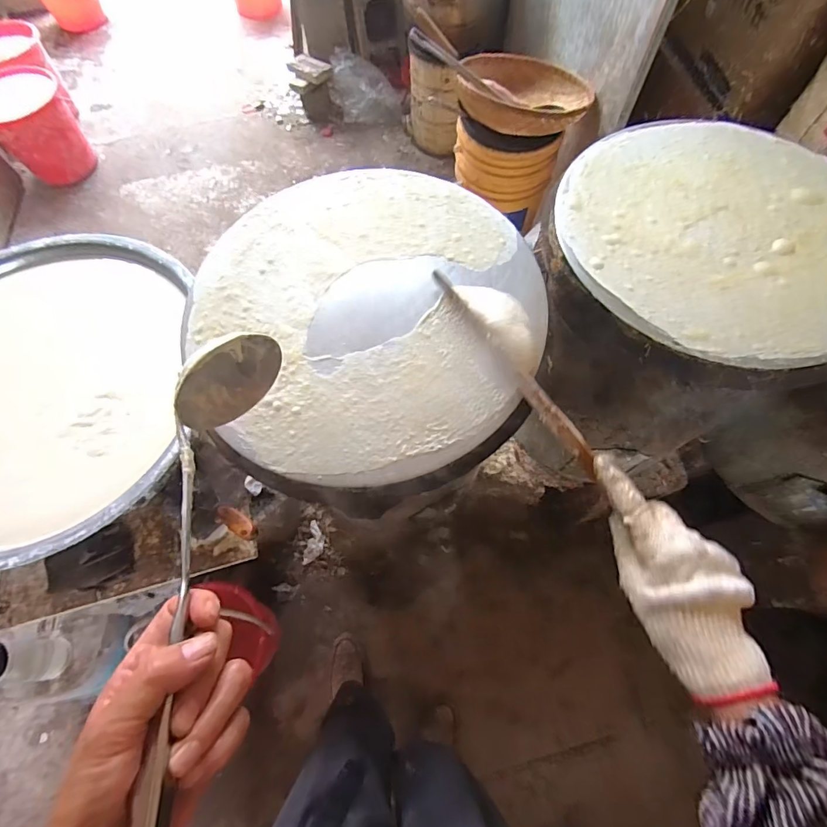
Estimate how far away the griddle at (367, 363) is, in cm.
48.3
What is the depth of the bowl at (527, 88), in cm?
119.6
